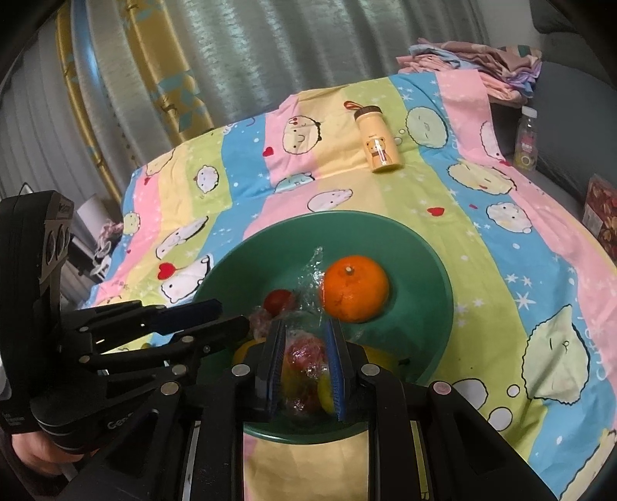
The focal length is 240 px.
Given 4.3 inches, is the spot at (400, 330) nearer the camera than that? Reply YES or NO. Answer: NO
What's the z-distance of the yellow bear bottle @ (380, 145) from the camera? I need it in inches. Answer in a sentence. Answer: The distance between the lens and the yellow bear bottle @ (380, 145) is 16.1 inches.
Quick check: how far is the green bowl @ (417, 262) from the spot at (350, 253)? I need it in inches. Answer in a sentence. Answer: The green bowl @ (417, 262) and the spot at (350, 253) sit about 3.0 inches from each other.
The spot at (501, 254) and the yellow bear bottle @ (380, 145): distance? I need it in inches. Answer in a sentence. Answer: The distance separating the spot at (501, 254) and the yellow bear bottle @ (380, 145) is roughly 12.1 inches.
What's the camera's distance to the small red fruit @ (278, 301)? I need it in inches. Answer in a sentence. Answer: In camera coordinates, the small red fruit @ (278, 301) has a depth of 9.5 inches.
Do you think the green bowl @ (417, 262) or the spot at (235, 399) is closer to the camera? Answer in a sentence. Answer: Of the green bowl @ (417, 262) and the spot at (235, 399), the lower depth value goes to the spot at (235, 399).
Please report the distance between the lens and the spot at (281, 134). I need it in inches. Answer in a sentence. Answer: Looking through the camera, the spot at (281, 134) is about 19.8 inches away.
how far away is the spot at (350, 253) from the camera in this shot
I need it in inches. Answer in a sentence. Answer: The spot at (350, 253) has a depth from the camera of 9.4 inches.
